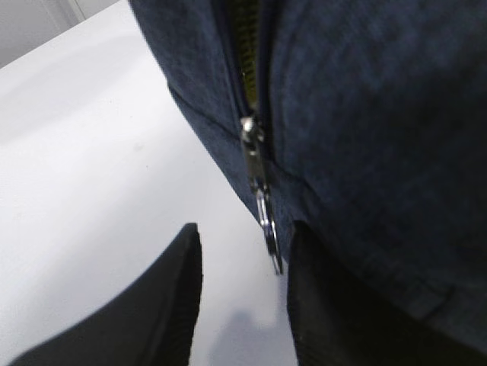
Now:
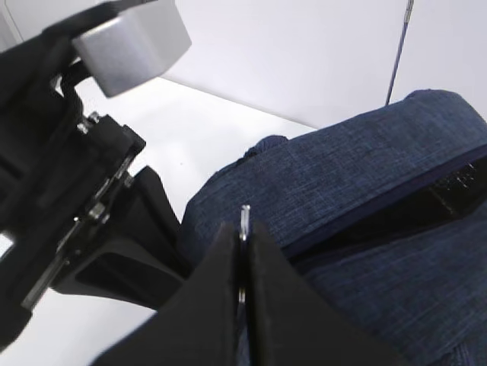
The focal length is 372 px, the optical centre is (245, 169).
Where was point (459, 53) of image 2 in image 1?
out of view
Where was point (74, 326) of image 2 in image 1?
[91, 206]
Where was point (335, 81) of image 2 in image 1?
out of view
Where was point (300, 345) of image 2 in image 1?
on the gripper
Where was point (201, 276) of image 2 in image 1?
on the gripper
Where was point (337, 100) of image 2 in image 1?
out of view
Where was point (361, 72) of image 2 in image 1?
out of view
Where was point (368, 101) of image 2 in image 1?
out of view
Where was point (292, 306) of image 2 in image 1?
on the gripper
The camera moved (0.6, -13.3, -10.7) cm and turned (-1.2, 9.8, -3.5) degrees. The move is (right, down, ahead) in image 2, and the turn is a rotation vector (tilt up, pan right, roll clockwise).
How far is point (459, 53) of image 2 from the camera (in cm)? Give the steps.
Same point in image 1: out of view, so can't triangulate
Depth by eye ≈ 35.7 cm
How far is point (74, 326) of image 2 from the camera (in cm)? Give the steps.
Same point in image 1: (91, 206)
Lens distortion: small
With the camera's turn undone = (91, 206) rotated by (1.2, -9.8, 3.5) degrees = (8, 189)
Parallax in y = 189 − 326 = -137 px
Pixels from centre = 189 − 169 = 20 px
Depth = (focal length × move down − pixels from centre × move ahead) ÷ parallax = (372 × (-13.3) − 20 × (-10.7)) ÷ (-137) = (-4947.6 − (-214)) ÷ (-137) = -4733.6 ÷ (-137) = 34.6 cm
